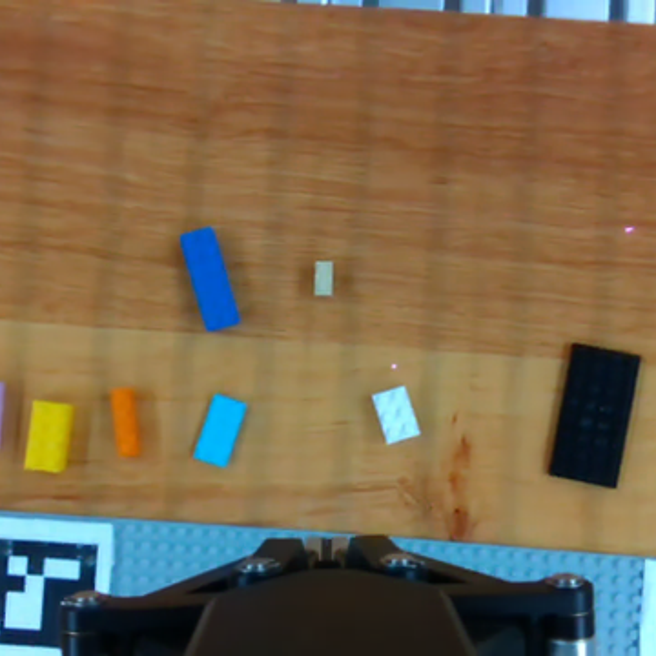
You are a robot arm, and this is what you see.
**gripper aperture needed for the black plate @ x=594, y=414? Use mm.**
Around 33 millimetres

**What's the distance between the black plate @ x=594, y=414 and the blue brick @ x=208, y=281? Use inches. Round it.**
Around 8 inches

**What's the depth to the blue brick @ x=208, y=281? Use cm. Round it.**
Around 39 centimetres

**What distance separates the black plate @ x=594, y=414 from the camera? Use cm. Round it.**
Around 39 centimetres

